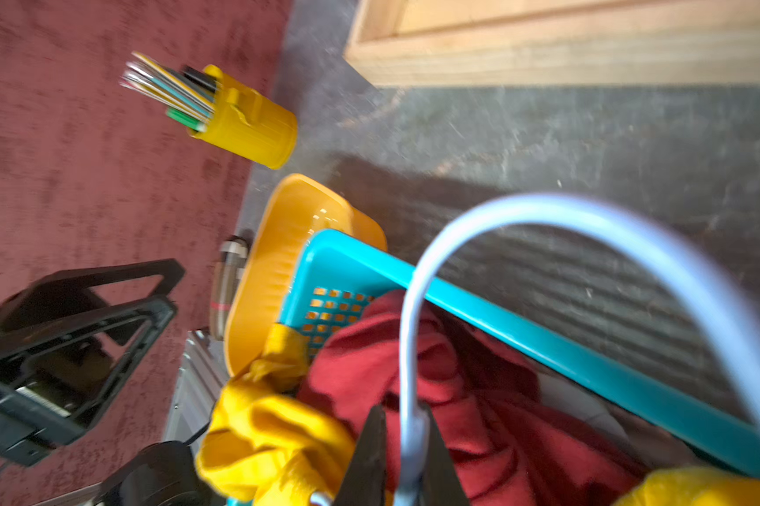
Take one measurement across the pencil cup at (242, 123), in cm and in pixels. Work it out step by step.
Actual size ≈ 8.6 cm
Edge pixels: (231, 151), (256, 91)
Apparent size = √((256 - 231)² + (151 - 91)²) = 65 px
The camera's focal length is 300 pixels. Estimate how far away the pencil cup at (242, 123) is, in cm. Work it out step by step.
Distance = focal length × actual size / apparent size = 300 × 8.6 / 65 = 39.7 cm
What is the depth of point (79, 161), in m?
0.433
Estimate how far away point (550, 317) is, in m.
0.224
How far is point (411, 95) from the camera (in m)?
0.333
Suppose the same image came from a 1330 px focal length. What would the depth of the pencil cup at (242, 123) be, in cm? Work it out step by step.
Distance = focal length × actual size / apparent size = 1330 × 8.6 / 65 = 176.0 cm
